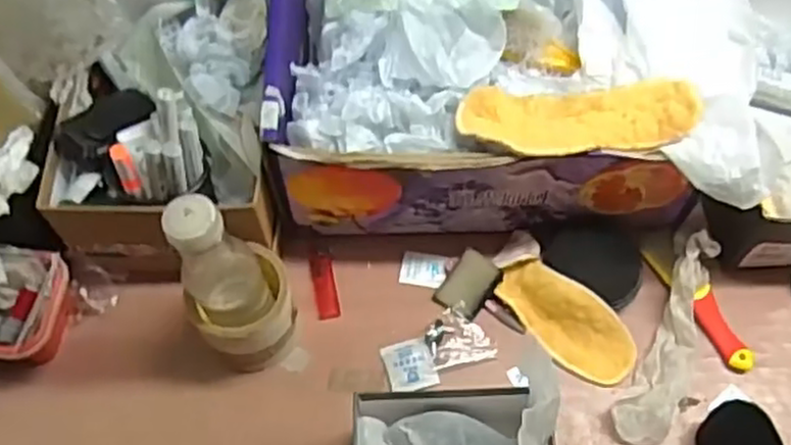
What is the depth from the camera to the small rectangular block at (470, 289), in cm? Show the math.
Edges: (487, 256), (449, 312)
Physical size parallel to the image plane ≈ 6.5 cm
Size in pixels = √((487 − 449)² + (312 − 256)²) = 68 px
Focal length ≈ 750 px
Distance from the camera = focal length × physical size ÷ size in pixels = 750 × 6.5 ÷ 68 = 71.7 cm
